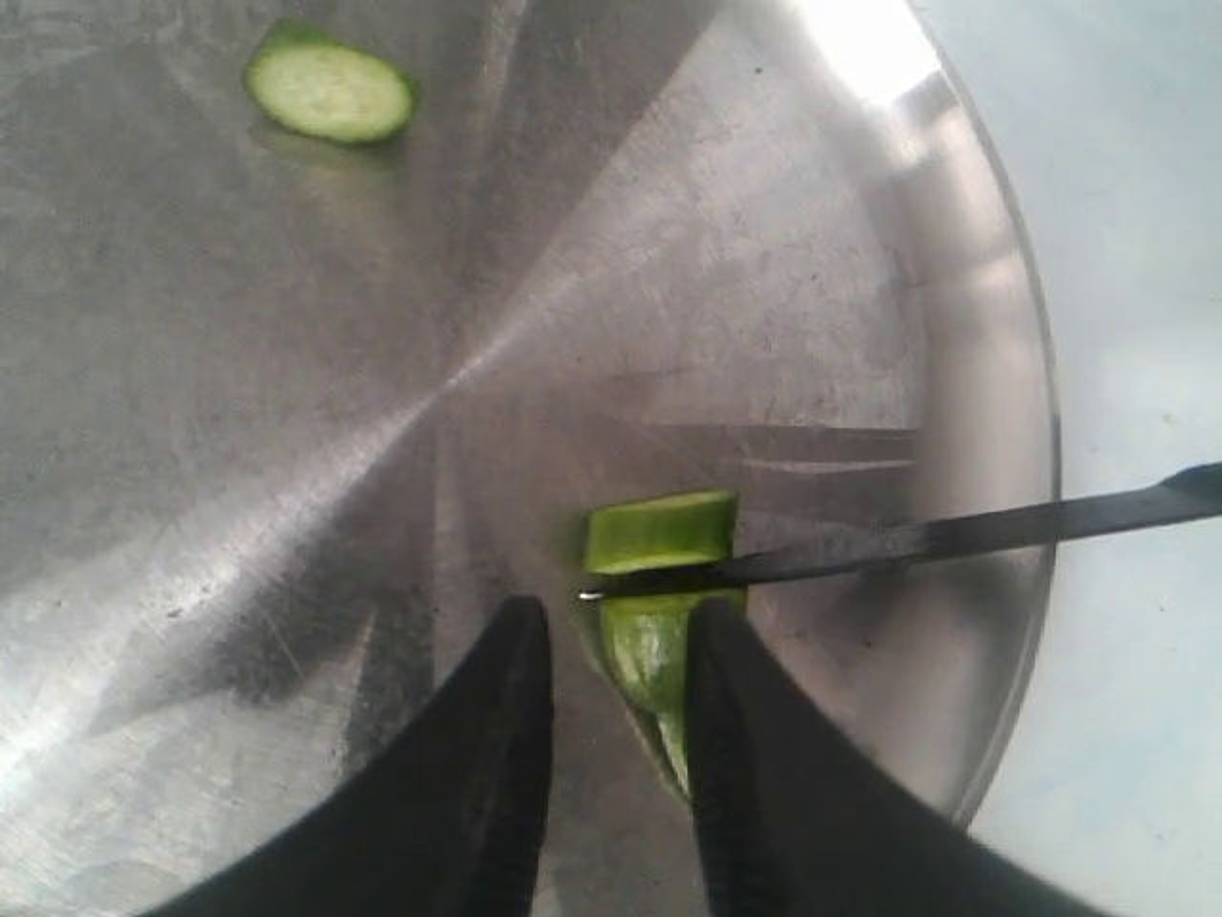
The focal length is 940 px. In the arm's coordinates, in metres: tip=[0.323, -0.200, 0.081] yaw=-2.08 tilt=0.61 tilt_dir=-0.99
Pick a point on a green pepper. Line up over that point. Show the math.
Green pepper: pixel (659, 610)
Going straight down, the gripper lands at: (529, 640)
Offset right in the picture ≈ 0.019 m
Offset up in the picture ≈ 0.006 m
Picture right, in the arm's axes = (cos(yaw), sin(yaw)) = (cos(-2.08), sin(-2.08)) = (-0.487, -0.873)
Picture up, in the arm's axes = (-sin(yaw), cos(yaw)) = (0.873, -0.487)
Move = offset right * picture right + offset up * picture up = 0.019 * (-0.487, -0.873) + 0.006 * (0.873, -0.487) = (-0.004, -0.020) m
New position = tip + move = (0.323, -0.200) + (-0.004, -0.020) = (0.319, -0.220) m
Length of the move = sqrt((-0.004)^2 + (-0.020)^2) = 0.02040 m
Lined up before moving (within 0.02 m)? 0.02040 >= 0.02, so no
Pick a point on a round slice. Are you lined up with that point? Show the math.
Round slice: pixel (327, 86)
Going straight down, the gripper lands at: (529, 640)
Offset right in the picture ≈ -0.039 m
Offset up in the picture ≈ 0.093 m
Picture right, in the arm's axes = (cos(yaw), sin(yaw)) = (cos(-2.08), sin(-2.08)) = (-0.487, -0.873)
Picture up, in the arm's axes = (-sin(yaw), cos(yaw)) = (0.873, -0.487)
Move = offset right * picture right + offset up * picture up = -0.039 * (-0.487, -0.873) + 0.093 * (0.873, -0.487) = (0.100, -0.011) m
New position = tip + move = (0.323, -0.200) + (0.100, -0.011) = (0.423, -0.211) m
Length of the move = sqrt(0.100^2 + (-0.011)^2) = 0.101 m
Lined up (within 0.02 m)? 0.101 >= 0.02, so no
